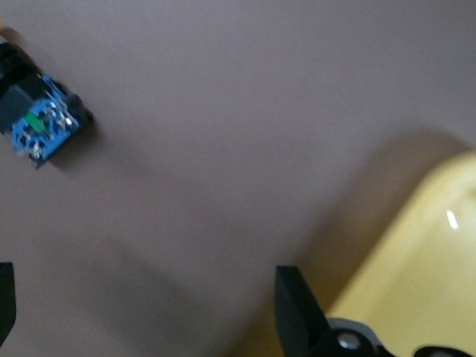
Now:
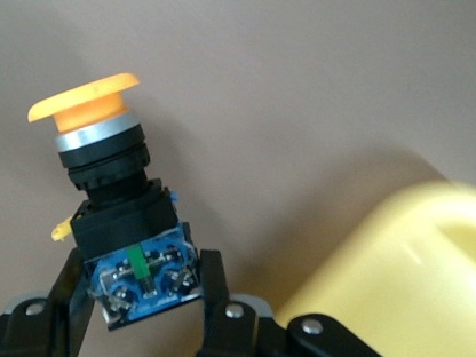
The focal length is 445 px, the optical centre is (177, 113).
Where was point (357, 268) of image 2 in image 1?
[404, 244]
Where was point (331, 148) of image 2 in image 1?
[364, 138]
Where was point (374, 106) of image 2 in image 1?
[398, 96]
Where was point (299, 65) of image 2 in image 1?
[325, 68]
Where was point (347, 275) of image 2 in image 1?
[395, 251]
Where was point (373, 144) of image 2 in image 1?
[402, 130]
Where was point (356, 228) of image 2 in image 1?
[398, 207]
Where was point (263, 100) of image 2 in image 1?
[297, 103]
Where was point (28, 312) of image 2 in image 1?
on the gripper
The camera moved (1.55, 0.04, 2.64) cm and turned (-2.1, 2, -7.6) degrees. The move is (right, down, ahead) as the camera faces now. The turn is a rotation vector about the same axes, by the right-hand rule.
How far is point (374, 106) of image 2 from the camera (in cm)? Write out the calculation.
In image 1: (398, 96)
Lens distortion: small
With the camera's turn undone = (398, 96) rotated by (2.1, -2, 7.6) degrees = (381, 108)
Shift in x = 381 - 374 = 7 px, too small to triangulate
Depth: about 21.0 cm
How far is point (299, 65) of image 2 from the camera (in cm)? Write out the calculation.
In image 1: (325, 68)
Lens distortion: small
With the camera's turn undone = (325, 68) rotated by (2.1, -2, 7.6) degrees = (314, 71)
Shift in x = 314 - 299 = 15 px
Pixels from centre = 314 - 177 = 137 px
Depth = (focal length * move right - pixels from centre * move ahead) / shift = (445 * 1.55 - 137 * 2.64) / 15 = (689.75 - 361.68) / 15 = 328.07 / 15 = 21.9 cm
